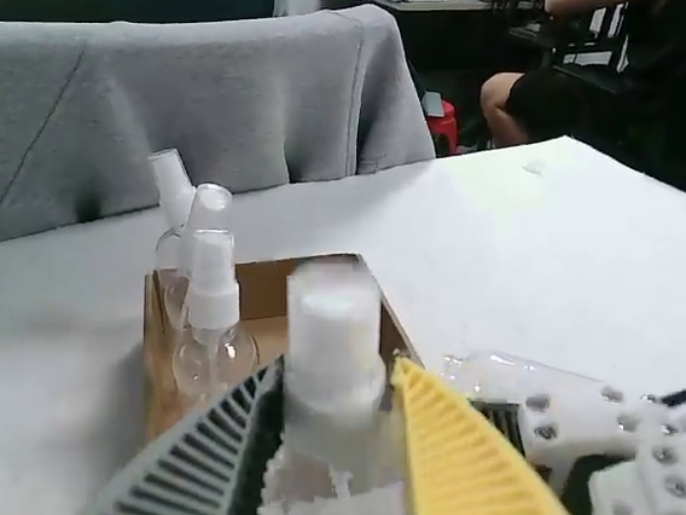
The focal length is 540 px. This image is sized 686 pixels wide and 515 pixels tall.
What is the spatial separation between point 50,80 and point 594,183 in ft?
1.922

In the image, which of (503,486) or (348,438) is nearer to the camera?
(503,486)

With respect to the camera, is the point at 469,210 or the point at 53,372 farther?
the point at 469,210

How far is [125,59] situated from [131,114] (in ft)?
0.161

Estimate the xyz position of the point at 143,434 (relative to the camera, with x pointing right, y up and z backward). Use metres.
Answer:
(-0.119, -0.105, -0.324)

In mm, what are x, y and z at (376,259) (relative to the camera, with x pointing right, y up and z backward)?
(30, -2, -498)

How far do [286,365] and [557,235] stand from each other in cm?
48.9

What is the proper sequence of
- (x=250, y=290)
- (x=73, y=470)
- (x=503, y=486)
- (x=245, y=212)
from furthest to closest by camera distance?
(x=245, y=212) > (x=250, y=290) > (x=73, y=470) > (x=503, y=486)

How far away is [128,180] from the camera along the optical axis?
1.713ft

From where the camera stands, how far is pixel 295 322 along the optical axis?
0.116 meters

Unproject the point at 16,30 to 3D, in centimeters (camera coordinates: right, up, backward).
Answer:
(-25.0, 17.3, -41.4)

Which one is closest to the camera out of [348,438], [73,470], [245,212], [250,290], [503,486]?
[503,486]

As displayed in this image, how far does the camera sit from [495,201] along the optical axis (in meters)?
0.609

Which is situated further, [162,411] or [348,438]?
[162,411]

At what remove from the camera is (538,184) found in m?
0.651

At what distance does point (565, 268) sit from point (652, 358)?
11.7cm

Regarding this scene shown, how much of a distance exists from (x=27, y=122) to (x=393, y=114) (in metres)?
0.374

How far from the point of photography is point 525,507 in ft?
0.260

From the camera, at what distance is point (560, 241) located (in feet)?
1.779

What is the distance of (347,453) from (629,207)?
0.593 metres

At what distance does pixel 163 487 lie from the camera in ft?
0.270

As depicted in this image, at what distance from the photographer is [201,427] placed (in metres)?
0.096

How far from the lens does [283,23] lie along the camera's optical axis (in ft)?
1.694
